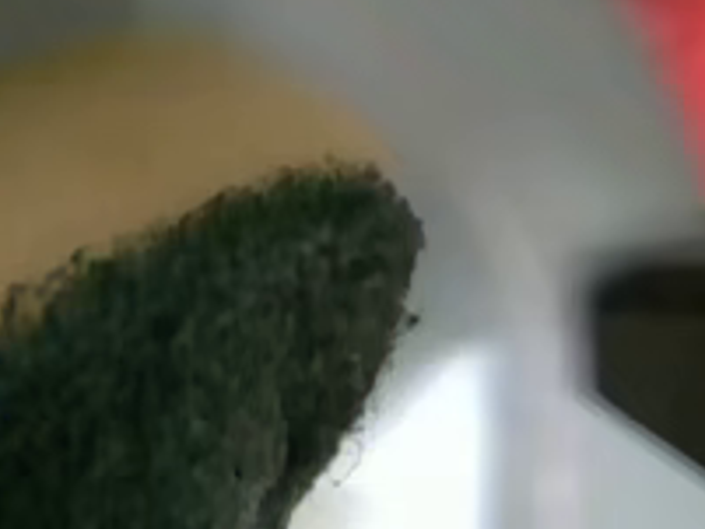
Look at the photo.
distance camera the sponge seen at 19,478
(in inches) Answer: 2.9 inches
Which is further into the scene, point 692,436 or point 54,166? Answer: Point 692,436
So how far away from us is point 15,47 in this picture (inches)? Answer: 3.4 inches
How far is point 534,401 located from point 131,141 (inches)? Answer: 2.4 inches
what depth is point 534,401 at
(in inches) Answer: 5.0 inches
